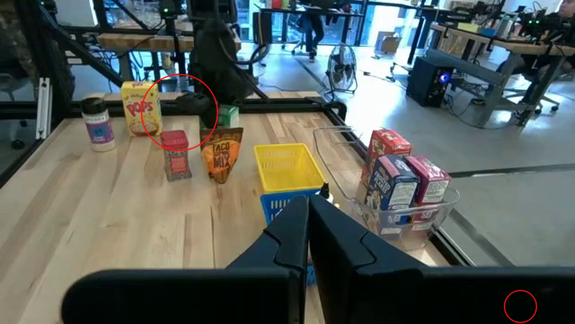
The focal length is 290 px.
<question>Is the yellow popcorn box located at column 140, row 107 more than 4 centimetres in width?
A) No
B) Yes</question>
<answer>B) Yes</answer>
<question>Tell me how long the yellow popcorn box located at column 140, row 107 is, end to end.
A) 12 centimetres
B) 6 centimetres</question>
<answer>A) 12 centimetres</answer>
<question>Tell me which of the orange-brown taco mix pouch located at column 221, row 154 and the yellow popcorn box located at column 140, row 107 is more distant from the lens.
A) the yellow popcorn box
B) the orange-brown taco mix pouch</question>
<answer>A) the yellow popcorn box</answer>
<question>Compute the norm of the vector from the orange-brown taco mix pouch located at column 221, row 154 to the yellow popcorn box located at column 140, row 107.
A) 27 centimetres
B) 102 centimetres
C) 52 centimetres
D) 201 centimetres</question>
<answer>A) 27 centimetres</answer>
